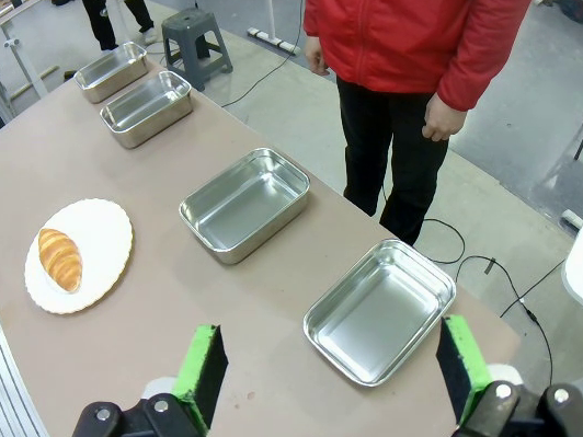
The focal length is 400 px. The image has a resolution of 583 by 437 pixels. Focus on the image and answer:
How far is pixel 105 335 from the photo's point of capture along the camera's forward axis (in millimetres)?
528

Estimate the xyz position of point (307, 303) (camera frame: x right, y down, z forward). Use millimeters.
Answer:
(21, 118, 538)

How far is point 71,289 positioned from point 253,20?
2.825 m

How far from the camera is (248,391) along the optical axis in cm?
47.3

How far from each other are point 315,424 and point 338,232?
0.285 meters

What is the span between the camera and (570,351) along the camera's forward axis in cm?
123.1

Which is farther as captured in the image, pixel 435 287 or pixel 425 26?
pixel 425 26

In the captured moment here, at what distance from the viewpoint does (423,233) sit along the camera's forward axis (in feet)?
5.304

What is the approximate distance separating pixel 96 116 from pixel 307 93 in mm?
1569

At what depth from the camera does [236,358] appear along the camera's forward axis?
50.0 cm

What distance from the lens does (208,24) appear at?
2.117 m

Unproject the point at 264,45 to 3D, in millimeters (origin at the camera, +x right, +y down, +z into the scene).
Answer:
(-197, -1210, 2590)

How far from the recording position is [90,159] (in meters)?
0.751

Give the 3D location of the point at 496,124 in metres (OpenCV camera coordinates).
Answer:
(1.150, -0.535, 1.977)

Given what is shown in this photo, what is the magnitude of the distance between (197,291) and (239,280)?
0.064 m

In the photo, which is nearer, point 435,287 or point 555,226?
point 435,287

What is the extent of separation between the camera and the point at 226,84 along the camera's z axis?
2.345m

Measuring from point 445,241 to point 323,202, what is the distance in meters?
1.126

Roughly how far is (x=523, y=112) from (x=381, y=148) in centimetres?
142.9

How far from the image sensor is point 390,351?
49.0cm

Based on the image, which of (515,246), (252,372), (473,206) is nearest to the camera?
(252,372)

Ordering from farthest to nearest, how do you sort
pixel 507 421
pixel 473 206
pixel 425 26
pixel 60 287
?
pixel 473 206 > pixel 425 26 > pixel 60 287 > pixel 507 421

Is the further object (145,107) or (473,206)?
(473,206)
